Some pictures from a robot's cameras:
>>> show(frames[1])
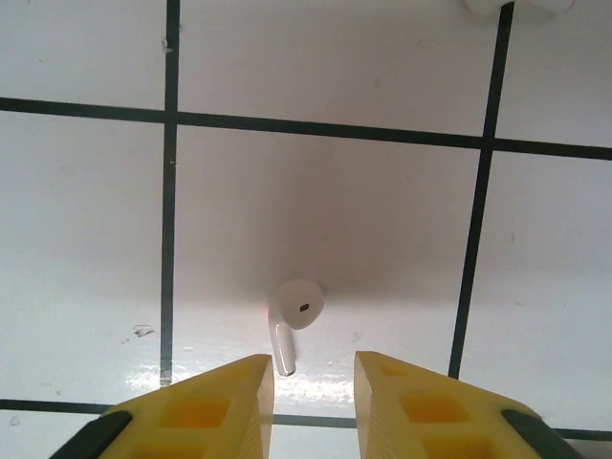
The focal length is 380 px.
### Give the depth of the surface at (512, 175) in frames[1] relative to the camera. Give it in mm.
121

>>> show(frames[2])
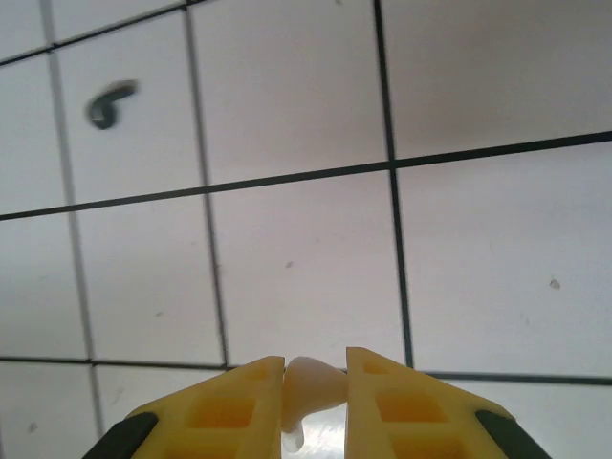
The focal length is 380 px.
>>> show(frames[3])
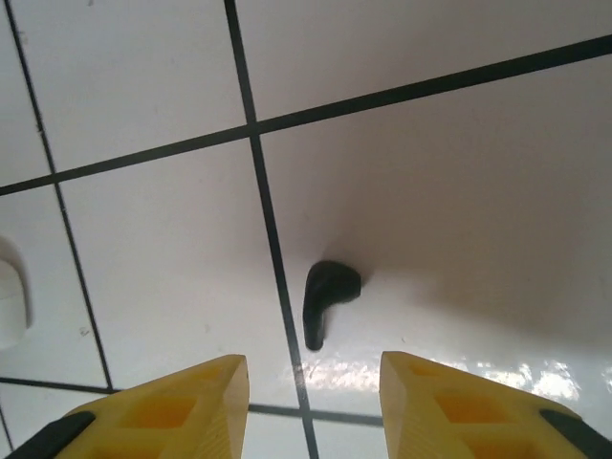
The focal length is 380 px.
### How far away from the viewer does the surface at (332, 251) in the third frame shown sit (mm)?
118

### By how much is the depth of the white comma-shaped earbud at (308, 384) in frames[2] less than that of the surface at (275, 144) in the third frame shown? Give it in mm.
22

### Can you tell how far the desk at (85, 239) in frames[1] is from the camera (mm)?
121

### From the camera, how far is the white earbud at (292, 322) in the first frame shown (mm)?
127

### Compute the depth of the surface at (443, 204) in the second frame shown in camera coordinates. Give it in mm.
169

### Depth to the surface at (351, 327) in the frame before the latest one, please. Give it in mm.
186

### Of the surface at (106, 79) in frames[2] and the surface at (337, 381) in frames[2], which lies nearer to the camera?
surface at (337, 381) in frames[2]

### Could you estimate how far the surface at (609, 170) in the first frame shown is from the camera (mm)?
122

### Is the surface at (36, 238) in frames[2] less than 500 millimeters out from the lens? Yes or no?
yes

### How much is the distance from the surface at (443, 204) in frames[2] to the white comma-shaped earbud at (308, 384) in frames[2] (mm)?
108

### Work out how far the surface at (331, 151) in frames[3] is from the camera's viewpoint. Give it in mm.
111

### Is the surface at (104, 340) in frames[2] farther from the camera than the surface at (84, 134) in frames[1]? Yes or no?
yes

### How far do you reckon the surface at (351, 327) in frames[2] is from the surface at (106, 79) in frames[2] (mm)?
200

